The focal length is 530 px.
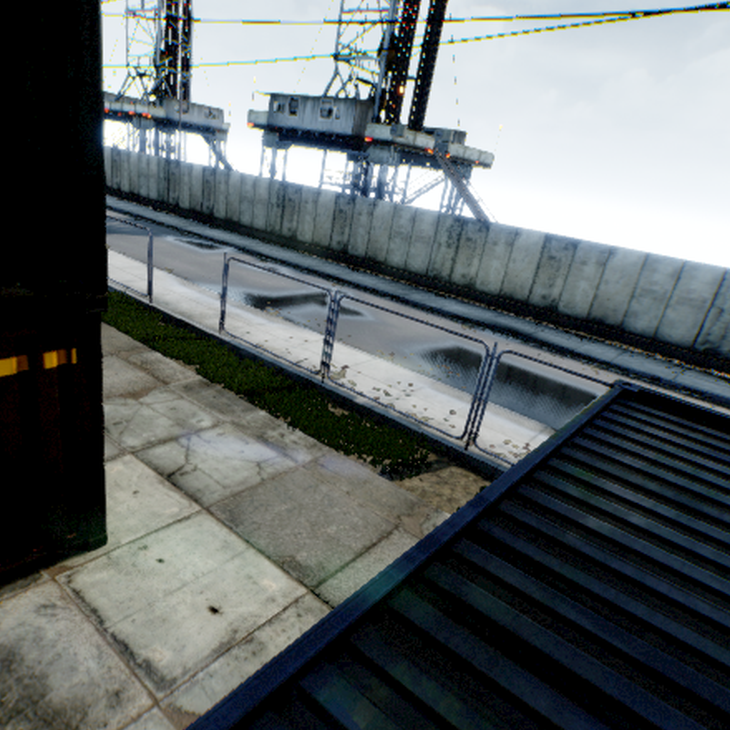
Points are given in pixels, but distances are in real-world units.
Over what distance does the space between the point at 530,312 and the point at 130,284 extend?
15.7m

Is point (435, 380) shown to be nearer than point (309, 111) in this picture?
Yes

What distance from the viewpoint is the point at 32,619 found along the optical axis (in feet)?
16.6

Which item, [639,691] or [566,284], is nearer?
[639,691]

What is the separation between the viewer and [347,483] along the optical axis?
8562 millimetres

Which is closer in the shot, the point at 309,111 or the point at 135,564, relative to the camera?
the point at 135,564

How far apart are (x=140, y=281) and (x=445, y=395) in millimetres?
11736

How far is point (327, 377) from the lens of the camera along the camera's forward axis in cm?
1225

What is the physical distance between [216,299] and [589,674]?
1697 cm

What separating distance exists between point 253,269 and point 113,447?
669 inches

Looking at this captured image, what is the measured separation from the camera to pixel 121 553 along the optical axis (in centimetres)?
615

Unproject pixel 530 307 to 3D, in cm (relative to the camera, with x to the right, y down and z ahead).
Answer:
(678, -232, 2295)

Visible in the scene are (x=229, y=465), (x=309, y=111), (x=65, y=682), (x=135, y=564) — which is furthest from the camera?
(x=309, y=111)

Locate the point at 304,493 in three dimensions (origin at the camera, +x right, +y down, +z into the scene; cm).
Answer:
(-96, 200, 807)

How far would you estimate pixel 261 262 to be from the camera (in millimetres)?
26067

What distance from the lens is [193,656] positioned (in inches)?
199

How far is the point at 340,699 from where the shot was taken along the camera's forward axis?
1881 mm

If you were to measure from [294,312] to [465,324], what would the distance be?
684cm

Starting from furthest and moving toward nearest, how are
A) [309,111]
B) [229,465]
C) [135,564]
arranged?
[309,111]
[229,465]
[135,564]

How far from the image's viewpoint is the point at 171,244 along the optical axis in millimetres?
26744

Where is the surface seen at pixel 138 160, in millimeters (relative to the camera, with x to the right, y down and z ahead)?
(-16135, -14425, 37437)

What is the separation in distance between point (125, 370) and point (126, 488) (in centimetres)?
447

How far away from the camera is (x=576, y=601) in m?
2.67
